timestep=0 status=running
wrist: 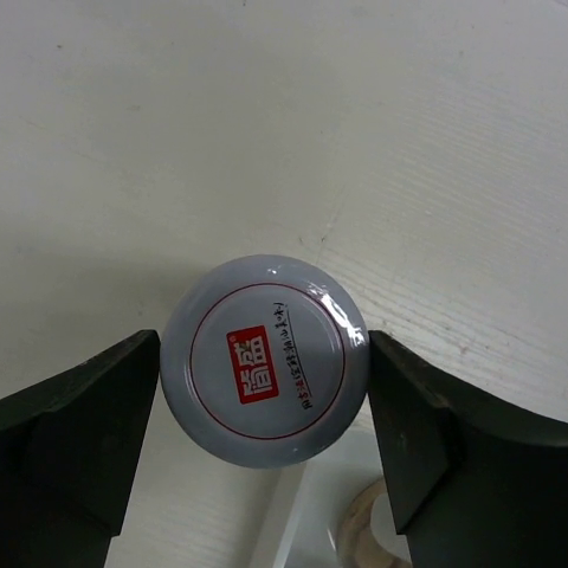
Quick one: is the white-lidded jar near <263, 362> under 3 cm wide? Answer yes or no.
no
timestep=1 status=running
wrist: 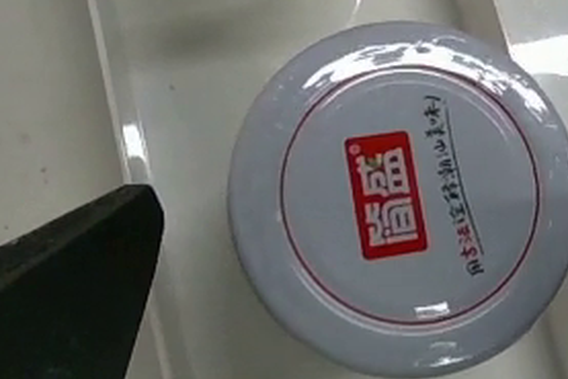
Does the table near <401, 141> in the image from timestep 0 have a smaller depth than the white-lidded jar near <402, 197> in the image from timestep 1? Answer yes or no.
no
